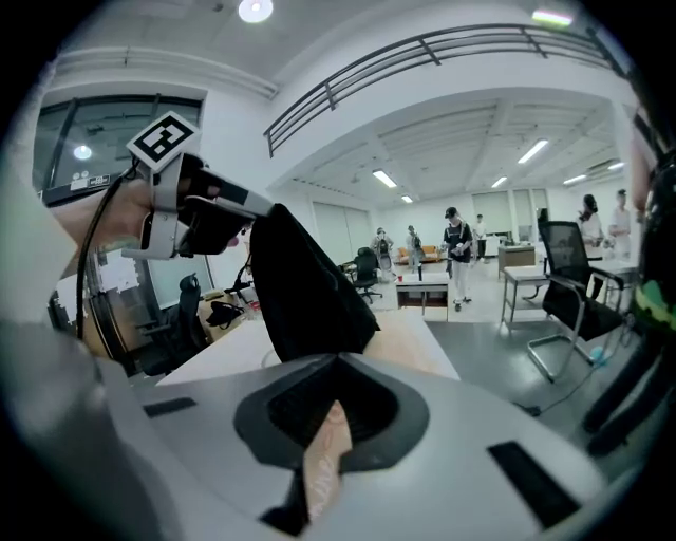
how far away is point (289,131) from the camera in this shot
approximately 221.5 cm

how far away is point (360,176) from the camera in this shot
approximately 345.1 cm

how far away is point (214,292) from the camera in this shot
approximately 177.9 cm

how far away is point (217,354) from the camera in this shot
approximately 40.9 cm

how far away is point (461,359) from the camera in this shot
approximately 100.6 cm

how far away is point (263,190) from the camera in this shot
approximately 258.7 cm

